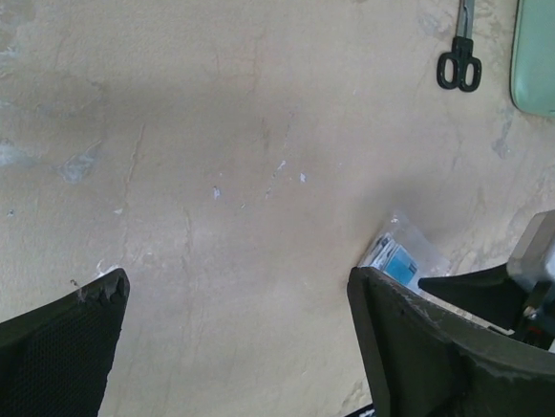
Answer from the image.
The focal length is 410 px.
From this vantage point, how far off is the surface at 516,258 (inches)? 7.8 inches
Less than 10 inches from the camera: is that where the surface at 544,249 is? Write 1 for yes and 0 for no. 1
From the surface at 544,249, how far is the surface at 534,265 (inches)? 0.4 inches
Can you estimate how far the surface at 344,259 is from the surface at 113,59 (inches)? 9.1 inches
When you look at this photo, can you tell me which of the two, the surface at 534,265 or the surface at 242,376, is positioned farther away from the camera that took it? the surface at 242,376
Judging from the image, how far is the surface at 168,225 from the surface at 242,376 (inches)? 5.3 inches
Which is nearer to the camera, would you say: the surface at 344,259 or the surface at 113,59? the surface at 113,59
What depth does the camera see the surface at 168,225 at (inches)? 10.2 inches
